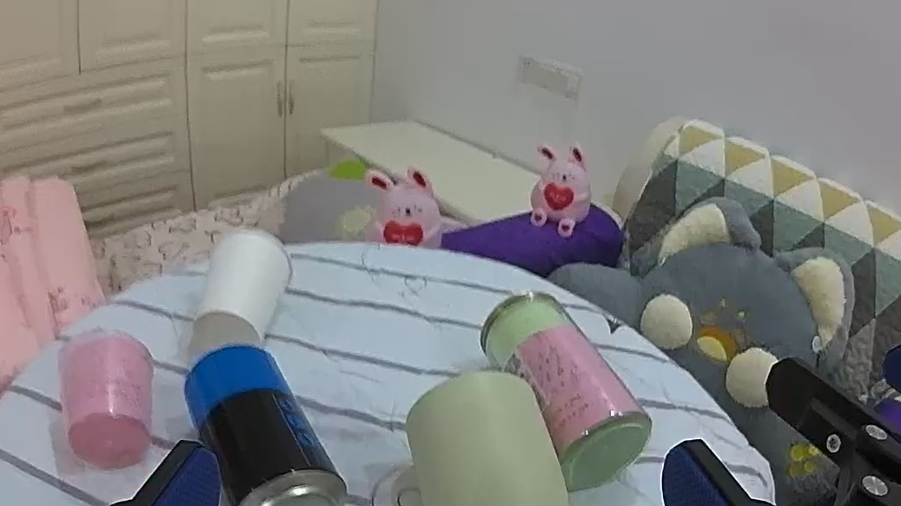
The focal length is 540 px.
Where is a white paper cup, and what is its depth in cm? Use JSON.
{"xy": [248, 270], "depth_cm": 38.7}
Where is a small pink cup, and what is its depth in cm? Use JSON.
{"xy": [103, 368], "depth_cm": 27.7}
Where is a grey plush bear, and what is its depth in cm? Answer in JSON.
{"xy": [726, 309], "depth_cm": 77.7}
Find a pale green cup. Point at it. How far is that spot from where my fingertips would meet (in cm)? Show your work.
Where the fingertips would meet: at (436, 430), depth ≈ 13.1 cm
Pale green cup: at (490, 477), depth ≈ 24.3 cm
Forward = object depth - fingertip depth = 24.3 - 13.1 = 11.2 cm
Right of the fingertips ≈ 2.5 cm
Down from the fingertips ≈ 5.4 cm
Total distance = √(forward² + right² + down²) = √(11.2² + 2.5² + 5.4²) = 12.7 cm
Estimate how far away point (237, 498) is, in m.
0.231
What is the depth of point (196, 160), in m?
1.846
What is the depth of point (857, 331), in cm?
70.1
